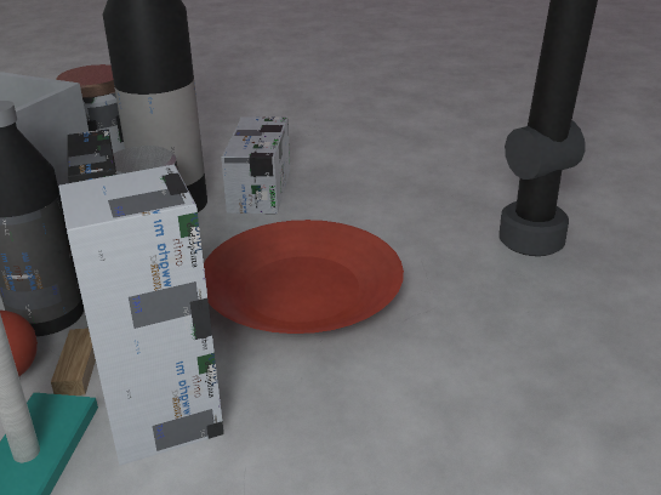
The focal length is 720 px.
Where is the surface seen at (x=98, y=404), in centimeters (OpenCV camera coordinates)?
(-18.6, 12.6, 57.6)

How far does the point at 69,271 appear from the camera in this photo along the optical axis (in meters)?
0.647

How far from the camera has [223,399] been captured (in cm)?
58.0

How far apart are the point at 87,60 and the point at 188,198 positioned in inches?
42.45

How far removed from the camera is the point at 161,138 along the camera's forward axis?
0.778m

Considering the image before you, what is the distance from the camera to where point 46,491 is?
0.494 metres

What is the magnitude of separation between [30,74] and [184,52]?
27.92 inches

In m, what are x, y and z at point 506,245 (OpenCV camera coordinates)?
(0.185, -0.002, 0.765)

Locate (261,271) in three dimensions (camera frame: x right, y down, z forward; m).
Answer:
(-0.071, 0.024, 0.731)

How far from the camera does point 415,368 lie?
61.0cm

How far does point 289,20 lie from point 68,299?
3.754 ft

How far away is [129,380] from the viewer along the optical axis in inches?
19.23

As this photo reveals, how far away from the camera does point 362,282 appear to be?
709mm

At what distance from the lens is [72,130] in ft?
2.445

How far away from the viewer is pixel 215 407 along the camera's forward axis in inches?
20.88
